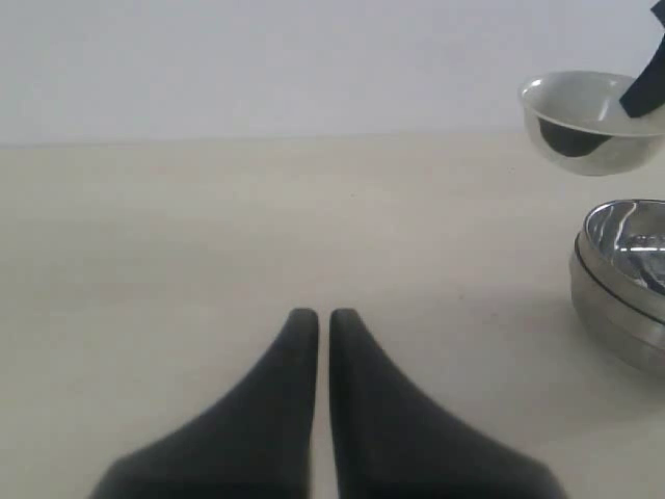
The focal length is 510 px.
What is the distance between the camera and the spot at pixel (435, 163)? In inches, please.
25.1 in
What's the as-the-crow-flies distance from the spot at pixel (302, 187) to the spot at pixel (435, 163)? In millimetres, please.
178 mm
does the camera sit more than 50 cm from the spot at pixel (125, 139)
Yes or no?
yes
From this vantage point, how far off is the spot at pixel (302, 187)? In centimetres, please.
57.3 cm
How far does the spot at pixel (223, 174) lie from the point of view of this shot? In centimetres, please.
59.8 cm
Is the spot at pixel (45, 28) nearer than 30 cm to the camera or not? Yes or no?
no
